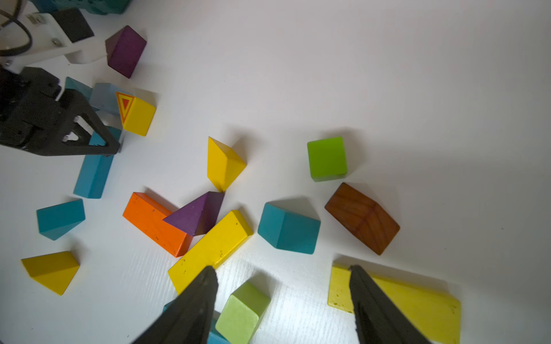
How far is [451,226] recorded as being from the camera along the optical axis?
0.157 meters

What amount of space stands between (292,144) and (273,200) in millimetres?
58

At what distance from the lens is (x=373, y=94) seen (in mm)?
192

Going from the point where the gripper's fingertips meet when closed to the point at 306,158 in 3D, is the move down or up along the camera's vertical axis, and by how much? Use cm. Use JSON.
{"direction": "up", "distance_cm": 6.1}

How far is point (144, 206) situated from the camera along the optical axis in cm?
21.8

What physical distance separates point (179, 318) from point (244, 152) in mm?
162

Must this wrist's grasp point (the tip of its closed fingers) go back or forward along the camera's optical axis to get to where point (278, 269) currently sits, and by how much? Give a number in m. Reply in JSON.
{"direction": "forward", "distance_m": 0.089}

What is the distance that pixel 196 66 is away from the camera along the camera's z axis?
0.836 feet

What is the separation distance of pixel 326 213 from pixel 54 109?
10.91 inches

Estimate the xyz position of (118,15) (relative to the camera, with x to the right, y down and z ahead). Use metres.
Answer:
(-0.263, -0.234, 0.316)

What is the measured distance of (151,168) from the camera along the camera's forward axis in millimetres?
242

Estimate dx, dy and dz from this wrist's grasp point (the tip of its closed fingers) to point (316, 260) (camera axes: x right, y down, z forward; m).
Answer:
(0.034, 0.028, 0.082)

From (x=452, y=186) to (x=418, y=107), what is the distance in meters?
0.071

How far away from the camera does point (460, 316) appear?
0.441 feet

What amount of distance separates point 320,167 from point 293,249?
0.070 m

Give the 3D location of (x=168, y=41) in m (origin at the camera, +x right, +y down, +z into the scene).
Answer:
(-0.158, -0.169, 0.276)

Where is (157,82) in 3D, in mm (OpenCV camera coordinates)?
(-167, -110, 266)

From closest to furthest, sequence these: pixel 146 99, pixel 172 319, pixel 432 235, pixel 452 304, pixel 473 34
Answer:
pixel 172 319, pixel 452 304, pixel 432 235, pixel 473 34, pixel 146 99

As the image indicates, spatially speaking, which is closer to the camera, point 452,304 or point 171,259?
point 452,304

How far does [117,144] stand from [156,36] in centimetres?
16.4

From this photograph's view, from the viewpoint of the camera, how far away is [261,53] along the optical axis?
233 millimetres

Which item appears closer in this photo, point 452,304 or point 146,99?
point 452,304

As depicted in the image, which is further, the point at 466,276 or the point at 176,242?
the point at 176,242

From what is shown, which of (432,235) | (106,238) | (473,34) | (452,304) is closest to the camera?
(452,304)

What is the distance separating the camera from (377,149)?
181 millimetres

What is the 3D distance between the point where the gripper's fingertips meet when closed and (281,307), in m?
0.107

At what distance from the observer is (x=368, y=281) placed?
3.27 inches
